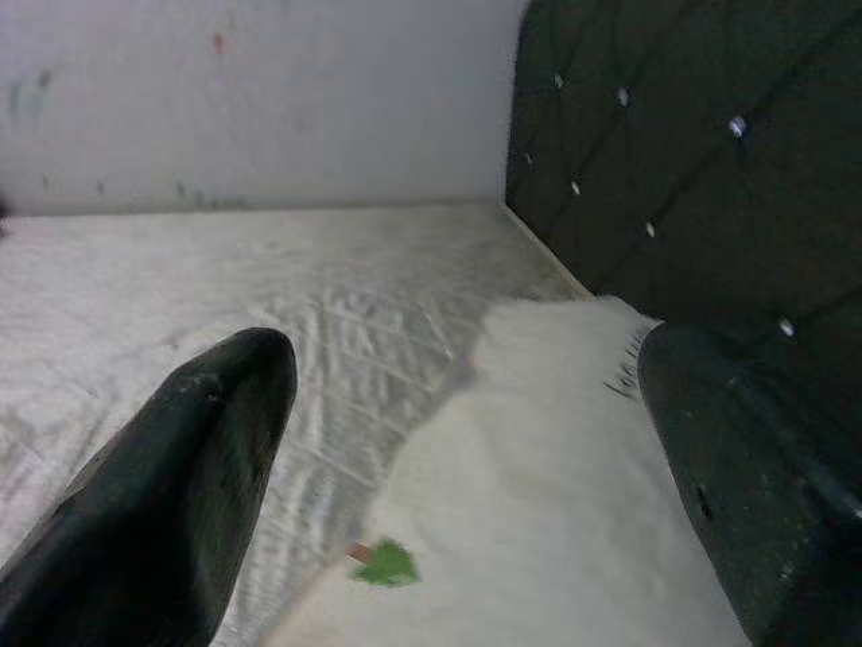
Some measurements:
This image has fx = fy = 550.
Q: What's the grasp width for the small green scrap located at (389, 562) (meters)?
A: Roughly 0.040 m.
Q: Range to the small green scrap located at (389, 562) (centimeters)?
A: Roughly 37.4 cm.
